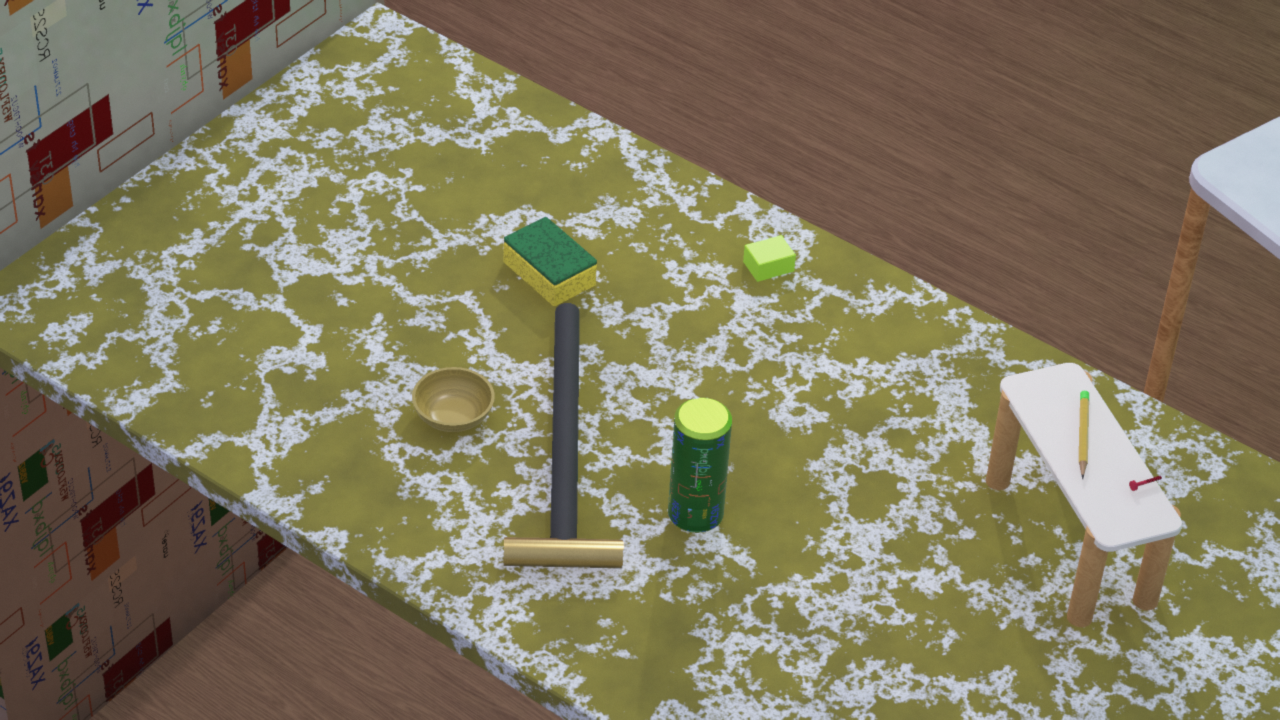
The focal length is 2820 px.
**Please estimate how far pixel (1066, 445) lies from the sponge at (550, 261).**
The 3D distance between pixel (1066, 445) and the sponge at (550, 261) comes to 0.58m.

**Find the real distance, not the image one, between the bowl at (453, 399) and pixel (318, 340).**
The Euclidean distance from the bowl at (453, 399) to pixel (318, 340) measures 0.16m.

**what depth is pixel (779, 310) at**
As far as I can tell, pixel (779, 310) is 2.87m from the camera.

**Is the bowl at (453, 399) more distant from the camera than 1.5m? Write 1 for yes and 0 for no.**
1

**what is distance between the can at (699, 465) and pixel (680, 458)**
A straight line from the can at (699, 465) to pixel (680, 458) would be 0.02m long.

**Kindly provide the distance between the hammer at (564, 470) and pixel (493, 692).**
The 3D distance between the hammer at (564, 470) and pixel (493, 692) comes to 0.86m.

